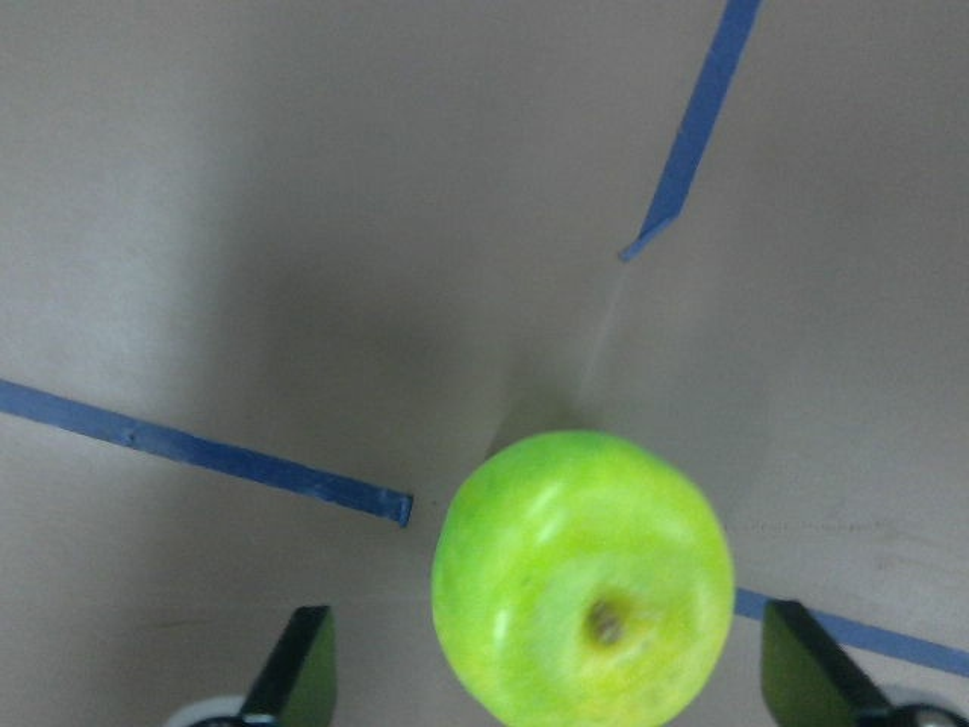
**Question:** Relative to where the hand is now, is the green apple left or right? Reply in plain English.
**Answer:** Right, that's it.

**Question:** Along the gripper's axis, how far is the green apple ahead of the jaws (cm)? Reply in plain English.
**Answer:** Close to 1.5 centimeters.

